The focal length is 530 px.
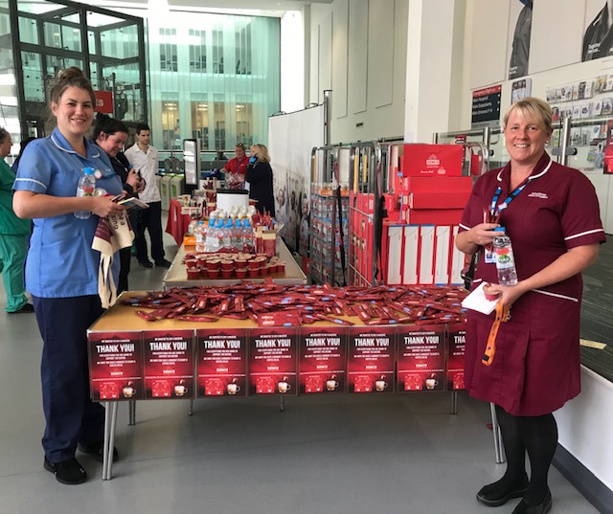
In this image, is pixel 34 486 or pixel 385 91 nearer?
pixel 34 486

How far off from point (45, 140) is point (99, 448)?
58.4 inches

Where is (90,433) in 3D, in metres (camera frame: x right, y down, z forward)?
(-1.06, 0.87, 2.61)

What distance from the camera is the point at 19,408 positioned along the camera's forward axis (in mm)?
3146

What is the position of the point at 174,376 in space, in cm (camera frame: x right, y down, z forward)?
(-56, 51, 227)

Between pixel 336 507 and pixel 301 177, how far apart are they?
6.35 meters

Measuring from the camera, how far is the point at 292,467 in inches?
99.4

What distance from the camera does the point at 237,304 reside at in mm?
2502

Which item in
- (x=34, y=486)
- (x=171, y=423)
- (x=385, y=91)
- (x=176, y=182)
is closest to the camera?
(x=34, y=486)

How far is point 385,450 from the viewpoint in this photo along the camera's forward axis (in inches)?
106

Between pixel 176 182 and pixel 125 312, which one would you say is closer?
pixel 125 312

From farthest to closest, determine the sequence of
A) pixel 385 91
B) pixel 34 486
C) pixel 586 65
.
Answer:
1. pixel 385 91
2. pixel 586 65
3. pixel 34 486

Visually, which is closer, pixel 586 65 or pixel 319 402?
pixel 319 402

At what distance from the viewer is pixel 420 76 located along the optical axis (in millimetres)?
5566

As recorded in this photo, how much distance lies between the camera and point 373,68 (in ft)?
34.6

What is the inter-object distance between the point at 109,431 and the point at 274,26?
17155 millimetres

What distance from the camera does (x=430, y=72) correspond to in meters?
5.58

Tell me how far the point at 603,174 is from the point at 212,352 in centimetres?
504

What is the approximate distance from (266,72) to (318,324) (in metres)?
16.4

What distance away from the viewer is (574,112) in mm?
5988

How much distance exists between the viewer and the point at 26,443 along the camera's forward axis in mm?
2750

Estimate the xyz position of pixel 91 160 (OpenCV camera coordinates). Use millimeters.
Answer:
(-965, -434, 2377)

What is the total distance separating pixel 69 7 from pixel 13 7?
1563 mm
